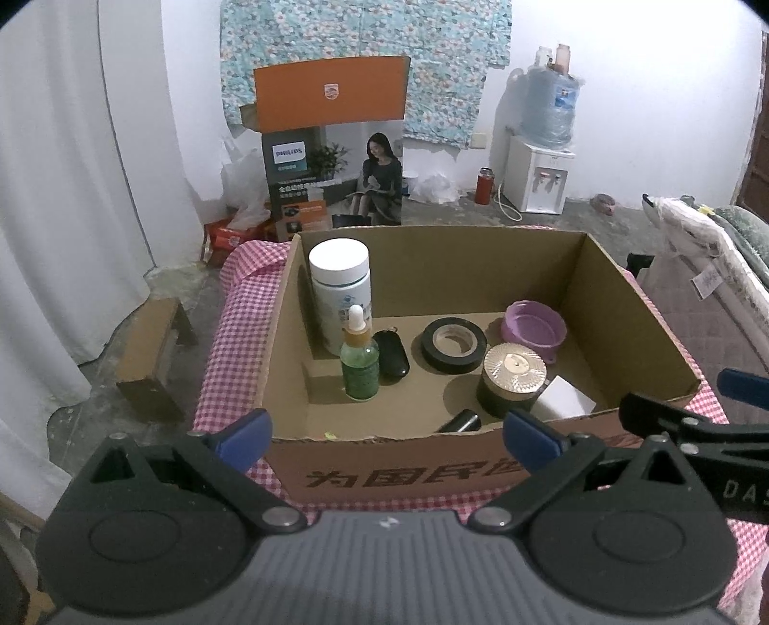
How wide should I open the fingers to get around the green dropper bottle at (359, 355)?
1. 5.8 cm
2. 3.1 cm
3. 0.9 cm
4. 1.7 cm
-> 2
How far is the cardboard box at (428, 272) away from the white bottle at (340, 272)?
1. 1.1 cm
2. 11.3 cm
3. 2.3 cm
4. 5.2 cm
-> 2
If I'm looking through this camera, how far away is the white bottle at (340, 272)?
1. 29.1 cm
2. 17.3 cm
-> 1
